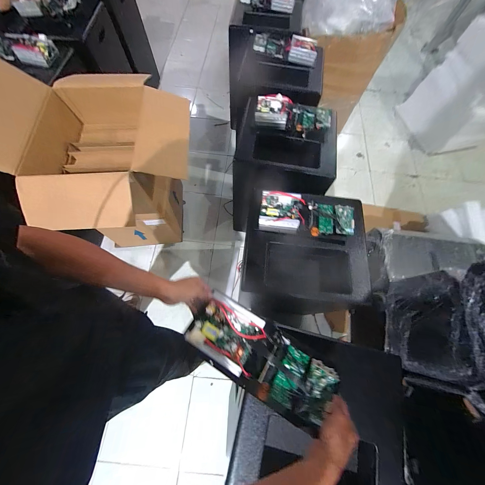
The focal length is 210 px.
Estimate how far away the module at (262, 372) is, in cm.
43.9
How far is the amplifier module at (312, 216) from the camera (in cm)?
72.9
